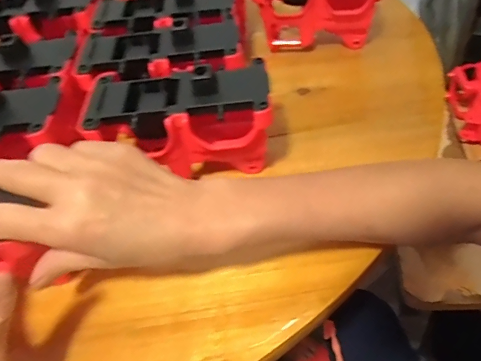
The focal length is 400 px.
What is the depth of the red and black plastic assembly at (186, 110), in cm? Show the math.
Endpoints: (78, 131), (272, 116)
Physical size ≈ 17.6 cm
Size in pixels = √((272 − 78)² + (131 − 116)²) = 195 px
Depth = focal length × physical size / size in pixels = 400 × 17.6 / 195 = 36.1 cm
